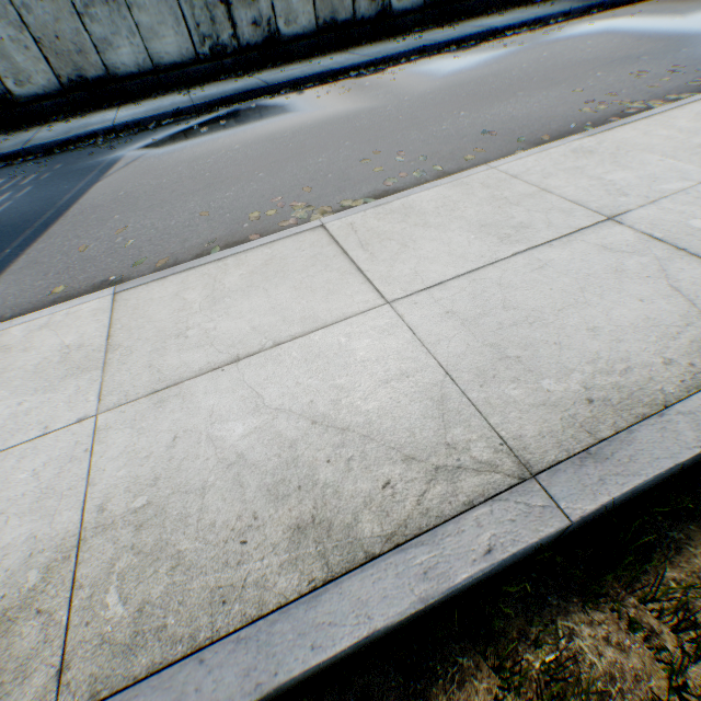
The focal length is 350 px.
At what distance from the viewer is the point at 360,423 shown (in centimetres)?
175

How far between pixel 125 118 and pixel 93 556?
33.8 ft

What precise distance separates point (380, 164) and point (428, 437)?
4093 mm

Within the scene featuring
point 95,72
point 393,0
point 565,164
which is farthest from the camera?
point 393,0

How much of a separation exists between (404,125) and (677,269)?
15.6 feet

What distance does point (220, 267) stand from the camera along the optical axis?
9.76 feet

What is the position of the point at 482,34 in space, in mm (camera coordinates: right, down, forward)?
(3663, -8769, 9727)

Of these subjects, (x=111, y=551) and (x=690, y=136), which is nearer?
(x=111, y=551)

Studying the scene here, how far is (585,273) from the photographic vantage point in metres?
2.27

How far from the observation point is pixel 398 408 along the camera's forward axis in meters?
1.78

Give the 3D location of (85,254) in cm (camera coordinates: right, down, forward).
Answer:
(-301, -109, 399)

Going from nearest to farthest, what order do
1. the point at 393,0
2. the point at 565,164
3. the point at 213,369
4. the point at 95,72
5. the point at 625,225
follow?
the point at 213,369
the point at 625,225
the point at 565,164
the point at 95,72
the point at 393,0

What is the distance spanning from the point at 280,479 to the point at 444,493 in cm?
72

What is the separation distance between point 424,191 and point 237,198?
245cm

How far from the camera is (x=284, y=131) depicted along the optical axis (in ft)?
20.7

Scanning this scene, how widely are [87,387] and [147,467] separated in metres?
0.86

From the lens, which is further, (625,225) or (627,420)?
(625,225)

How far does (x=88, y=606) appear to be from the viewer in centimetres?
136

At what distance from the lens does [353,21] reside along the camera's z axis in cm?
1083

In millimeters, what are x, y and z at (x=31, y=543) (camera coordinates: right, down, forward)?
(-1423, 862, 1562)

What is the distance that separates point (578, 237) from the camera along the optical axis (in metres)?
2.55

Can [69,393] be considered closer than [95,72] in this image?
Yes

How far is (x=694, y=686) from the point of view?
108 cm
